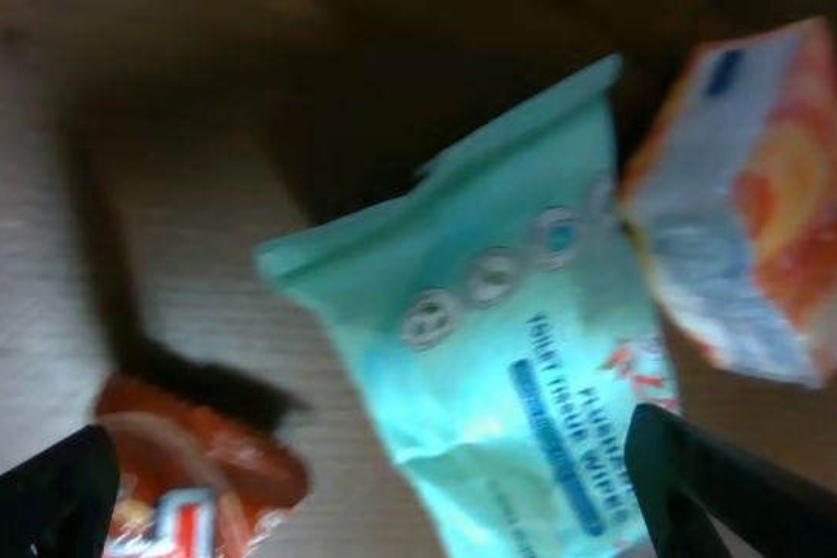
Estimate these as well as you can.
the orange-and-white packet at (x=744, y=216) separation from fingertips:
0.093 m
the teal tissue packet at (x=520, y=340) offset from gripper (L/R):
0.035 m right
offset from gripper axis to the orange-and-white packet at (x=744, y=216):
0.080 m right, then 0.040 m up
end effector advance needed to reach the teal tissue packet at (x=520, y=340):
0.023 m
